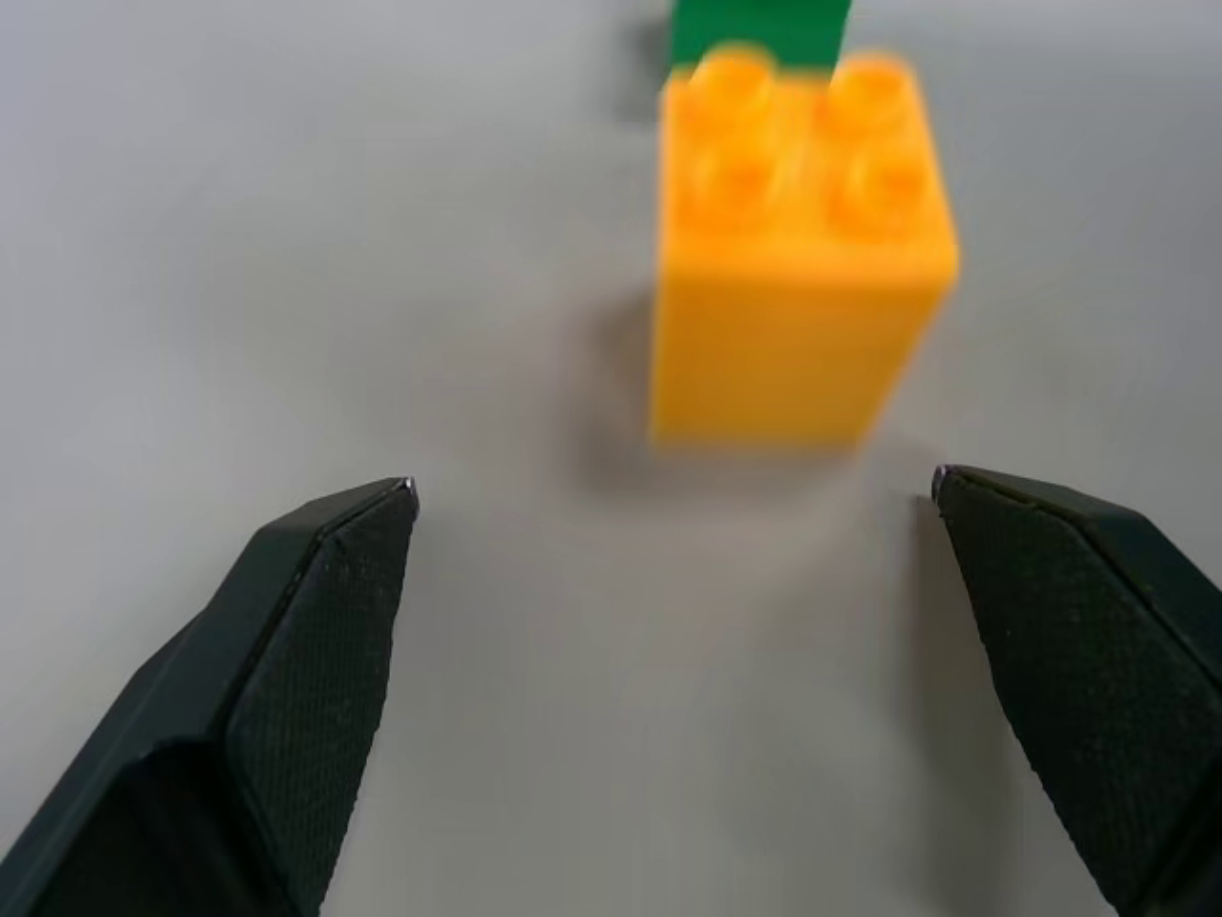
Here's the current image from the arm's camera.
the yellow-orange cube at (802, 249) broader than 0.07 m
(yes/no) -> No.
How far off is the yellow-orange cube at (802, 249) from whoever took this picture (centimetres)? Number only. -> 7.9
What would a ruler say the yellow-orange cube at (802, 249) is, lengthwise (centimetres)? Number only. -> 4.7
